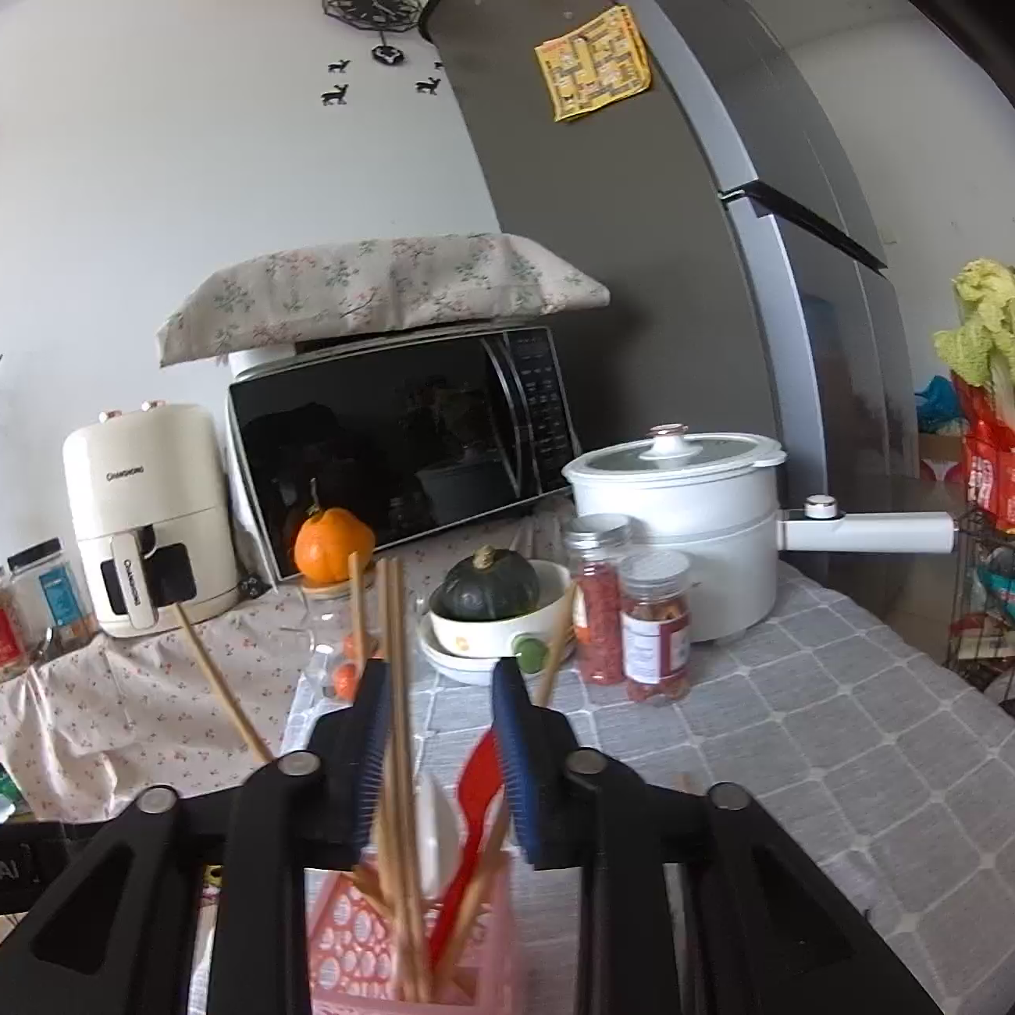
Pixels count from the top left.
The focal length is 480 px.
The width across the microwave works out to 10.1in.
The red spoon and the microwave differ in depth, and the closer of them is the red spoon.
